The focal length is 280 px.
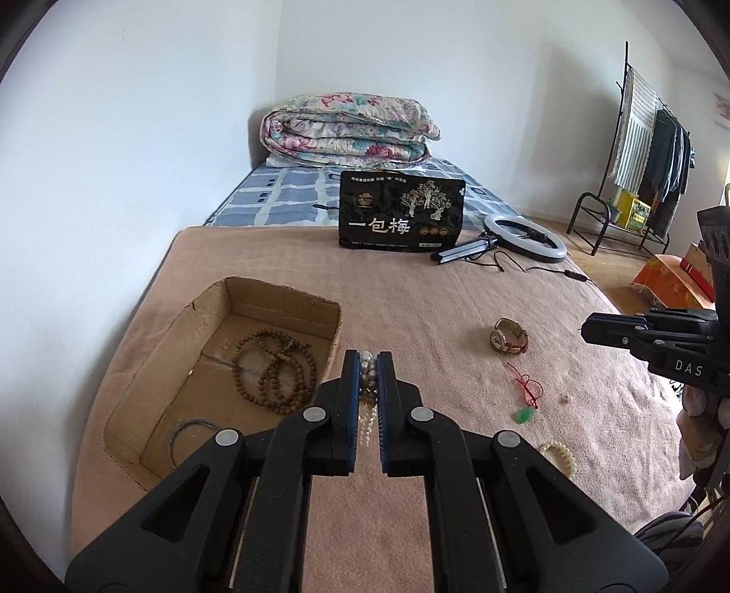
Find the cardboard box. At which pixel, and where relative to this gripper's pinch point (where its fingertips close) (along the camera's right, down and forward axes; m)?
(183, 347), offset (-0.207, 0.034, 0.135)

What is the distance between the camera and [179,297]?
376 millimetres

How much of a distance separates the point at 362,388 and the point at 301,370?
0.645ft

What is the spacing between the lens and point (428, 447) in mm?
67

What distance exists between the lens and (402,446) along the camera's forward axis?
0.07 meters

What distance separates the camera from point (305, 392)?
0.28 metres

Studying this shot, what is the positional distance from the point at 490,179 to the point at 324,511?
6.527 ft

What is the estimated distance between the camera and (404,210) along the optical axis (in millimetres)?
504

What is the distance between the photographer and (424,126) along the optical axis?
3.284ft

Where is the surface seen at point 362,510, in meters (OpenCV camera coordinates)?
(-0.003, 0.199, 0.191)

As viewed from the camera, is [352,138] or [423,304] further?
[352,138]

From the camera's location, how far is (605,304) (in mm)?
477

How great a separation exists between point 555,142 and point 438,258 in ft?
6.25

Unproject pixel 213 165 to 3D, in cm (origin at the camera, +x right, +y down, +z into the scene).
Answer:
(-42.6, -34.0, 65.2)

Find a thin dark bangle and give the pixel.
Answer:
[190, 434]

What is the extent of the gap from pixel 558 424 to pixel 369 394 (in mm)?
310

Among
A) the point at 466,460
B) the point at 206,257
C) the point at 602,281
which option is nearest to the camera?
the point at 466,460

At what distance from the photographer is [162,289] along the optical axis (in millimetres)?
380

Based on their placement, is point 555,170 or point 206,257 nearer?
point 206,257
